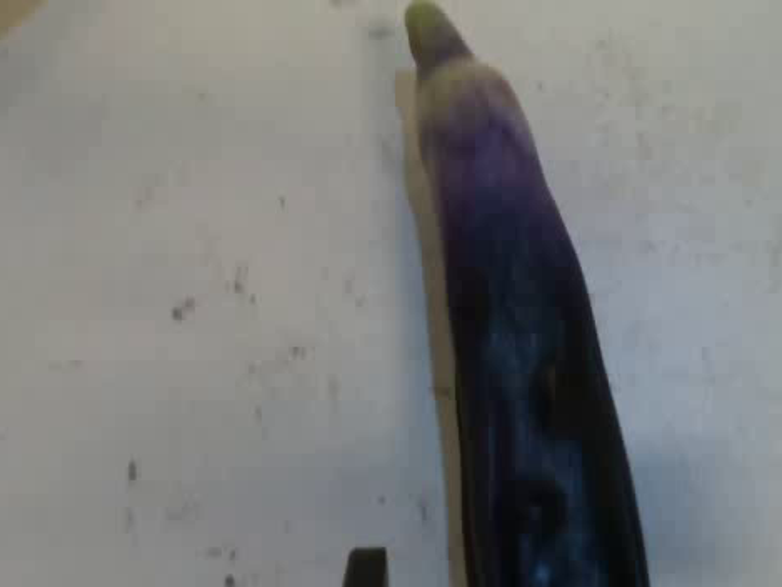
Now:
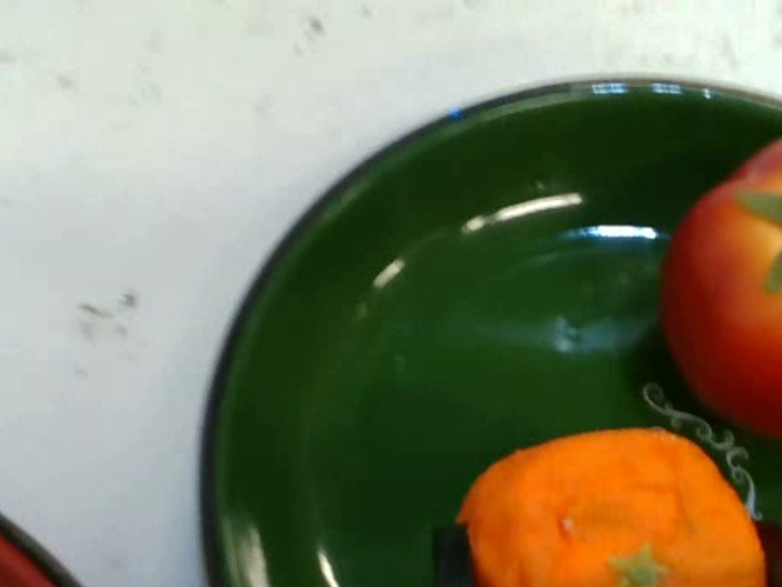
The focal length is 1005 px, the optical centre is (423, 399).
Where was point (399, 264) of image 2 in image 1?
out of view
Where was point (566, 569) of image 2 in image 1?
out of view
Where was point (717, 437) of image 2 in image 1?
out of view
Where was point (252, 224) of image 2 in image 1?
out of view
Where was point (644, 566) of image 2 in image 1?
out of view
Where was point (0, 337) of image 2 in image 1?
out of view
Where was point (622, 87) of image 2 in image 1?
out of view
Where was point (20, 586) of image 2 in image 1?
out of view
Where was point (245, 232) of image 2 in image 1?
out of view
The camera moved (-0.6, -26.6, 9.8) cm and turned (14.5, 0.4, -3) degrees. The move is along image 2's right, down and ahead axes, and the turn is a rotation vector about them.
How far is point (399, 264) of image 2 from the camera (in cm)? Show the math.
In image 1: out of view, so can't triangulate
Estimated depth ≈ 29.7 cm
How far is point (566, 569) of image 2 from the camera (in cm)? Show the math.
In image 1: out of view, so can't triangulate
Estimated depth ≈ 16.0 cm
